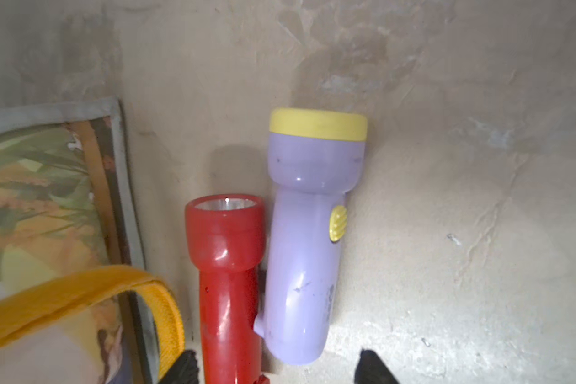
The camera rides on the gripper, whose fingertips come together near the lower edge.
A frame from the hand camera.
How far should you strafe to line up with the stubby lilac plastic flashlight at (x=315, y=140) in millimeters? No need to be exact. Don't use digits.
fourteen millimetres right
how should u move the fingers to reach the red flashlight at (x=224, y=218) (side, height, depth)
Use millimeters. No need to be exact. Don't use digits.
twenty-nine millimetres left, ten millimetres up and seventy-three millimetres forward
